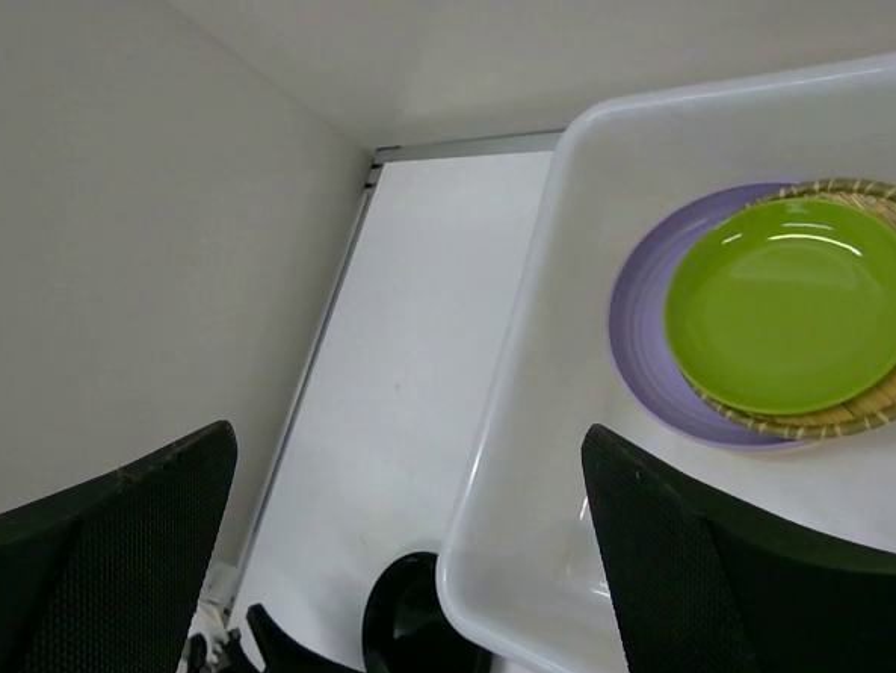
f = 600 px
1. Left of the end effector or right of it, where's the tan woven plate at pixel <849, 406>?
To center on the tan woven plate at pixel <849, 406>, the arm must translate right.
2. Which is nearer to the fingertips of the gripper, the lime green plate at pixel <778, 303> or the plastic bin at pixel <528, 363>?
Among the lime green plate at pixel <778, 303> and the plastic bin at pixel <528, 363>, the end effector's fingertips are closer to the plastic bin.
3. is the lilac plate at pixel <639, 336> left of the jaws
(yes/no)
no
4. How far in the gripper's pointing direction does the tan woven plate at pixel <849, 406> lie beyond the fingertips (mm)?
The axial distance from the jaws to the tan woven plate at pixel <849, 406> is 129mm.
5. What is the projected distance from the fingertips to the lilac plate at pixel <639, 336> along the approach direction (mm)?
The along-axis distance from the fingertips to the lilac plate at pixel <639, 336> works out to 229mm.
